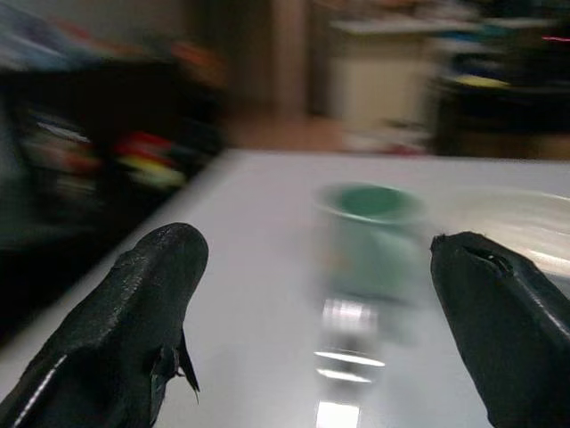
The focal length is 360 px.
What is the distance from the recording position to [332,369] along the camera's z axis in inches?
10.84

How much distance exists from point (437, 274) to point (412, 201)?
0.822ft

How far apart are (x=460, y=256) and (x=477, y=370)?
2.5 centimetres

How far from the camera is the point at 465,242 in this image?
0.284 feet

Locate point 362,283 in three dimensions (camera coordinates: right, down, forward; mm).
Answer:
(69, 64, 336)

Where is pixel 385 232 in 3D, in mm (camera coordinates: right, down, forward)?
(81, 15, 300)

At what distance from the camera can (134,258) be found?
7.5cm

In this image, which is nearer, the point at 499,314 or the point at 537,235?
the point at 499,314

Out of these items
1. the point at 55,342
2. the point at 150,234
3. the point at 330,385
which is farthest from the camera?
the point at 330,385

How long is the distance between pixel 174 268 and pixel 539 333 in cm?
7.1

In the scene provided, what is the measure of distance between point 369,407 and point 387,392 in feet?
0.06

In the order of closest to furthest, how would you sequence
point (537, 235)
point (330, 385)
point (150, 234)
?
point (150, 234) < point (330, 385) < point (537, 235)

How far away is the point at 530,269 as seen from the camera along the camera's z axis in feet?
0.23

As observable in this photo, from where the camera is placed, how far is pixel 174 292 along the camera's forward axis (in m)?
0.08

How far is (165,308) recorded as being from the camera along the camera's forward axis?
7.4cm

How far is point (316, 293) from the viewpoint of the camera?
0.36 meters

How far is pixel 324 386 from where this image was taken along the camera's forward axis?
0.863ft

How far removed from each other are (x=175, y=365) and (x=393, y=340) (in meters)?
0.25

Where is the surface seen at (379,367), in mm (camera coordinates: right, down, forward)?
(70, 115, 272)

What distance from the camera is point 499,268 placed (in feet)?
0.24

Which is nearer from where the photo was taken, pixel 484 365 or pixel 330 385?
pixel 484 365

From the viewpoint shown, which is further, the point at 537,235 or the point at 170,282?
the point at 537,235

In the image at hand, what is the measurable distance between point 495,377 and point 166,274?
7.1 centimetres
